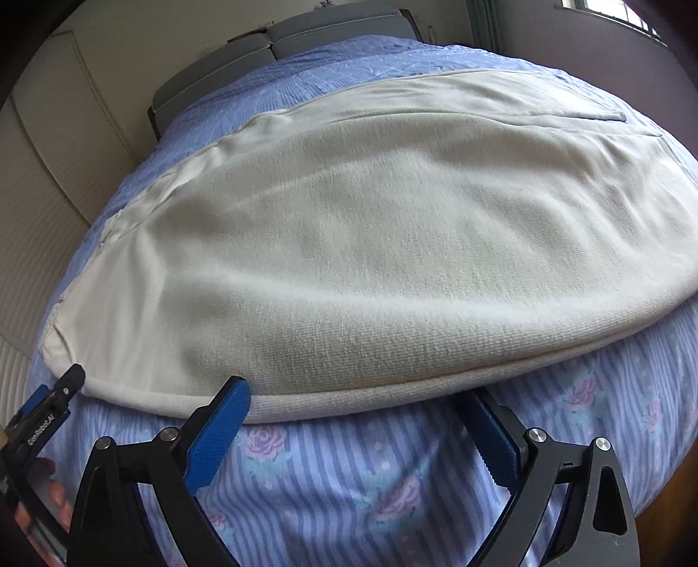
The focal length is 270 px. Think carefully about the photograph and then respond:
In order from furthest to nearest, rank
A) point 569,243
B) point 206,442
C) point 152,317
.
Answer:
point 152,317
point 569,243
point 206,442

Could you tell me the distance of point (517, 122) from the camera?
0.171 metres

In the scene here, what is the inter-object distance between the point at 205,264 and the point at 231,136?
0.278 meters

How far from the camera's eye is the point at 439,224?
0.138m

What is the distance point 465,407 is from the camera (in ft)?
0.295

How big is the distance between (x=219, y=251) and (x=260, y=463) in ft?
0.470

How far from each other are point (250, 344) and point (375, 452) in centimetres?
7.4

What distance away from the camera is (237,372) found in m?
0.114

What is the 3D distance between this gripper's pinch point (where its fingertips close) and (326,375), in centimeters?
3.1

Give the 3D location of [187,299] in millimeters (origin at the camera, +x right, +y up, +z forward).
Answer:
(-111, 0, 157)

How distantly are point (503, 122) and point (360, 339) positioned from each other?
22.9 cm

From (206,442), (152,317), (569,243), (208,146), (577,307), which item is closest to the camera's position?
(206,442)

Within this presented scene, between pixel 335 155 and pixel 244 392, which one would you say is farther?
pixel 335 155

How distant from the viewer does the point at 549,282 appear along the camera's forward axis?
106mm

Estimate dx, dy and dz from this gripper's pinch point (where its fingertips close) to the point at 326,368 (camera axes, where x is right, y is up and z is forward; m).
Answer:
(-0.011, 0.010, -0.027)

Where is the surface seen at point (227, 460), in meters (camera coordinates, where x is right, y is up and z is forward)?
(-0.060, -0.077, 0.102)

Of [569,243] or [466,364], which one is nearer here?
[466,364]

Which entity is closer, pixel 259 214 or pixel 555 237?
pixel 555 237

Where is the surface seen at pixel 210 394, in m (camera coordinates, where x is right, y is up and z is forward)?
(-0.071, -0.047, 0.114)

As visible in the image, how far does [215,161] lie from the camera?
275 millimetres

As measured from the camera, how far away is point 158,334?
0.496ft

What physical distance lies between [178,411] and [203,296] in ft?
0.238

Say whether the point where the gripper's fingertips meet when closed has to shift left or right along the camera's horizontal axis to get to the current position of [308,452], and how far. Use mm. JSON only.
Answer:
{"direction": "left", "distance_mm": 20}

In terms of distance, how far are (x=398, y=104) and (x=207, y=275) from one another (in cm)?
26.7

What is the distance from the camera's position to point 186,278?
0.169m

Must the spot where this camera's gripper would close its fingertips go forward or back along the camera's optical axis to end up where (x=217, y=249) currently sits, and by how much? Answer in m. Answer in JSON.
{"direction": "forward", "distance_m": 0.048}

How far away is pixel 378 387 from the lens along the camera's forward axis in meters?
0.096
